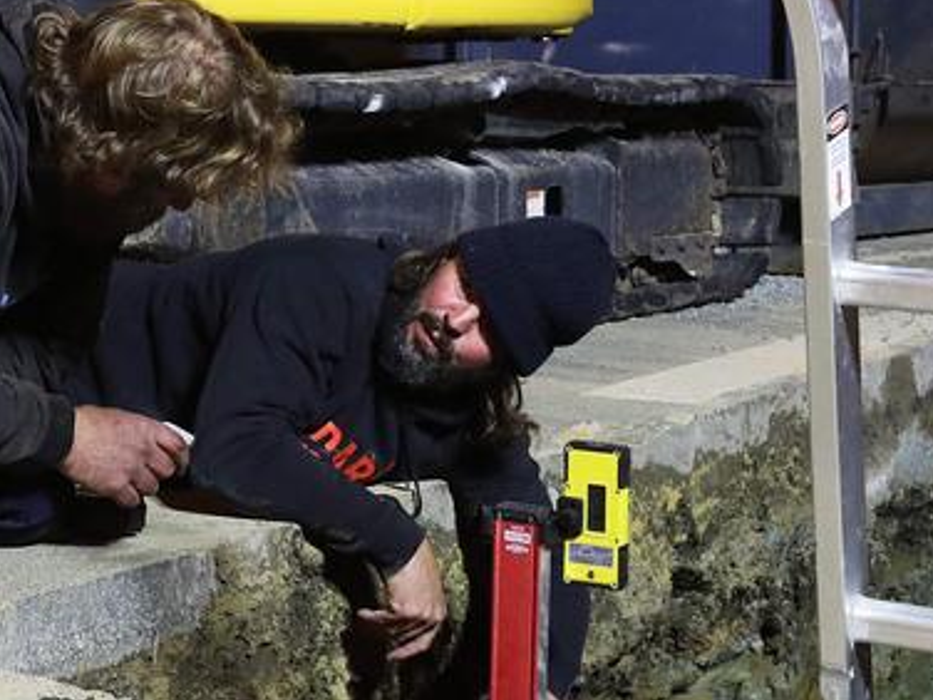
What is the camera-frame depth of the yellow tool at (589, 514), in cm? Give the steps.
Opposite edges: (595, 440), (591, 586)
Physical size across the view ≈ 23.2 cm
Size in the image = √((595 − 591)² + (586 − 440)²) = 146 px
Focal length ≈ 2680 px
Distance from the camera = focal length × physical size ÷ size in the image = 2680 × 23.2 ÷ 146 = 425.9 cm
